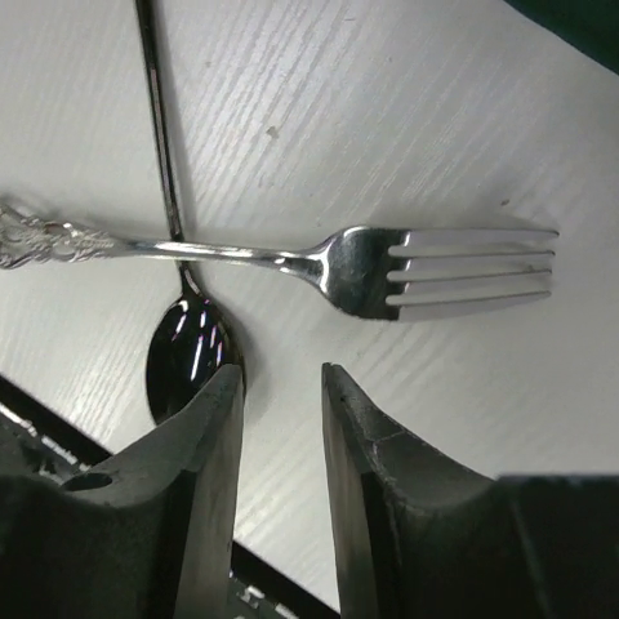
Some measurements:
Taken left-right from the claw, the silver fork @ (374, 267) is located 2.5 centimeters to the right.
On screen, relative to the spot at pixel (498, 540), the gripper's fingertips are higher.
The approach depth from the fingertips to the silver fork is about 2.2 centimeters.
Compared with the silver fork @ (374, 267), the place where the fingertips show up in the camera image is lower.
